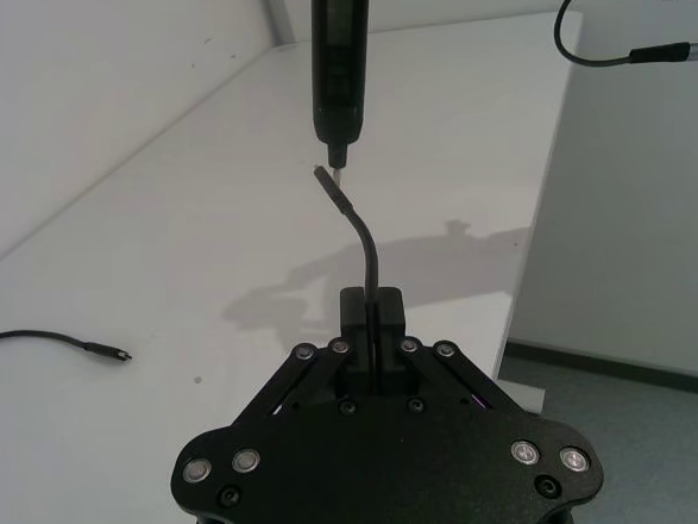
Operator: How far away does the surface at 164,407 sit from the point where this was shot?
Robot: ~29.9 centimetres
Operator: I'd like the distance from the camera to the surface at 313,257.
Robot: ~37.8 centimetres
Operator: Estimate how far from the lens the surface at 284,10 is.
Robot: ~85.3 centimetres
